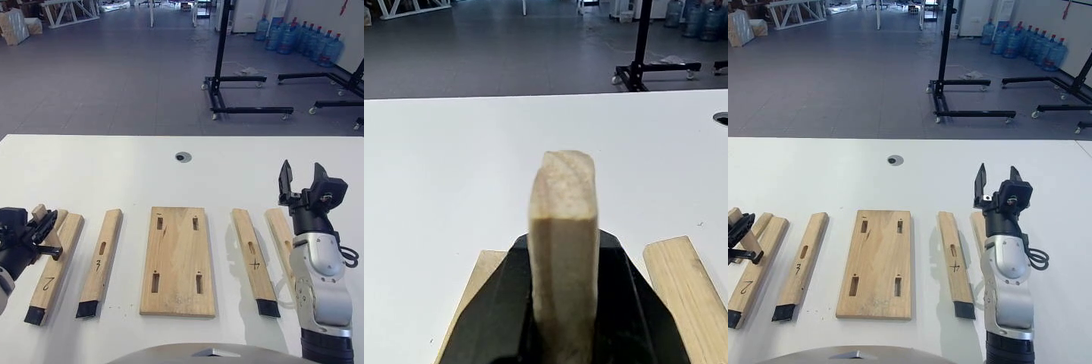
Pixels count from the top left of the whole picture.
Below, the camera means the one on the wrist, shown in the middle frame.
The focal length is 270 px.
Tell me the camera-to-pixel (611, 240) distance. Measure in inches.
3.1
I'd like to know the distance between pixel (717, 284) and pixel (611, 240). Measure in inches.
6.8
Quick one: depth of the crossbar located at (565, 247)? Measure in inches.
1.9
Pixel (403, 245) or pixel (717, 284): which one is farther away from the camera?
pixel (403, 245)
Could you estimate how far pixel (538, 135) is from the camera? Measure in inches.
15.8
